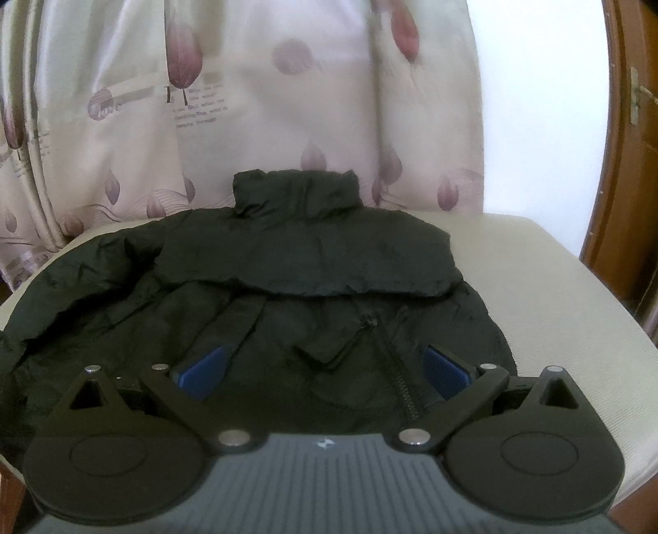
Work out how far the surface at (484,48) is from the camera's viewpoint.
42.4 centimeters.
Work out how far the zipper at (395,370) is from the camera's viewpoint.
27.4 centimeters.
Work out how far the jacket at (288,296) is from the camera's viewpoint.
35.0 centimeters.
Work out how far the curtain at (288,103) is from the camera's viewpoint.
52.7 centimeters.
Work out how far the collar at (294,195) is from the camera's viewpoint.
55.0 centimeters.
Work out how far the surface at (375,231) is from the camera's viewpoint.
46.7 centimeters.
